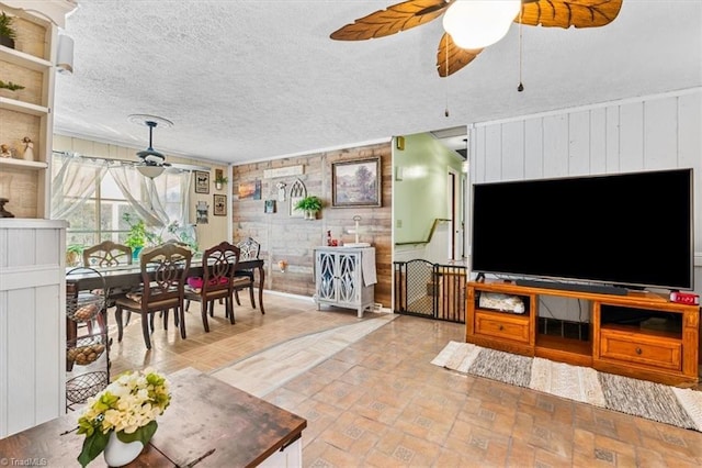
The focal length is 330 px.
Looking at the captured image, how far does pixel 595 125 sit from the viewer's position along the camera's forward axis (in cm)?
304

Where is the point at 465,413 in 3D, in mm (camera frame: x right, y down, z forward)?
(710, 1111, 2021)

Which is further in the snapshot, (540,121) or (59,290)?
(540,121)

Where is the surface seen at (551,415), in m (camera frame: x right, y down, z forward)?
(1.23, 1.12, 2.00)

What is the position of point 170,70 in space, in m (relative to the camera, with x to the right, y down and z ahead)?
(-1.32, -1.20, 2.39)

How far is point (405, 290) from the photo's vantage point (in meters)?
4.27

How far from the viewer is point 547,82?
2607 mm

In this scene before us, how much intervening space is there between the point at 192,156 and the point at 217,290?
2.77 metres

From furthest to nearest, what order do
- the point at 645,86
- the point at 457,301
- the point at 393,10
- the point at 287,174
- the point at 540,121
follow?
the point at 287,174 > the point at 457,301 > the point at 540,121 > the point at 645,86 > the point at 393,10

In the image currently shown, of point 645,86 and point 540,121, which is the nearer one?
point 645,86

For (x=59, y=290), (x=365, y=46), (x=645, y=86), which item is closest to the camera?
(x=59, y=290)

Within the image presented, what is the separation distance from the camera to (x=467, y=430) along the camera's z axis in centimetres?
186

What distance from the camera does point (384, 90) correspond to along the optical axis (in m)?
2.77

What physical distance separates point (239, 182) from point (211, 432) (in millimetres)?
5199

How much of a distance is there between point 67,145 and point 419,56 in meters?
4.34

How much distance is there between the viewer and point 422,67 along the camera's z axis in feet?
7.72

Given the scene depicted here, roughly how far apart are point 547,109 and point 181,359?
4.10 meters

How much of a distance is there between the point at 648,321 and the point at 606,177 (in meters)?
1.20

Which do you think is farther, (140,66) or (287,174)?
(287,174)

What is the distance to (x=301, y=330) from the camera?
3.62 m

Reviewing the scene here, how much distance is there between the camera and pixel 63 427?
3.84 ft

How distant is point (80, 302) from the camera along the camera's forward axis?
99.5 inches

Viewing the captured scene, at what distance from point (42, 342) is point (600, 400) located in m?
3.26
